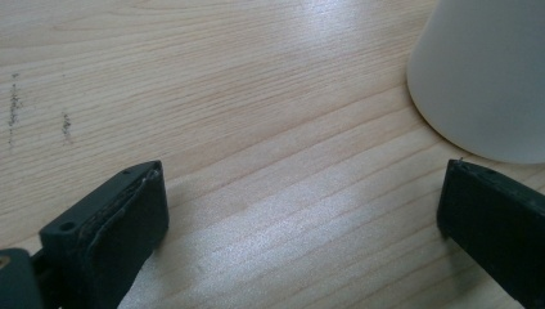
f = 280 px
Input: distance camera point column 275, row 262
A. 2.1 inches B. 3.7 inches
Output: B
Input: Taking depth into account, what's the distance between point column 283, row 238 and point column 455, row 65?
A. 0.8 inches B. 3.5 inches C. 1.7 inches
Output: B
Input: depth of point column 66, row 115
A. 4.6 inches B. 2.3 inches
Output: A
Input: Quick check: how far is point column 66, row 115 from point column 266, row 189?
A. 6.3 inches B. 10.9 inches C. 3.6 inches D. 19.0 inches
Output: C
